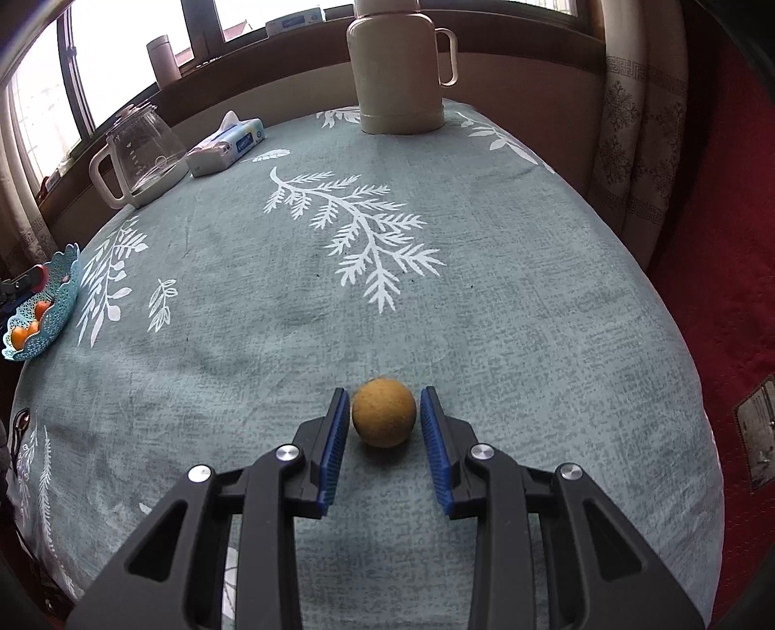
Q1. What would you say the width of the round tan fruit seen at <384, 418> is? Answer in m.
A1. 0.024

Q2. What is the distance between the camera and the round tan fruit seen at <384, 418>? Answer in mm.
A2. 102

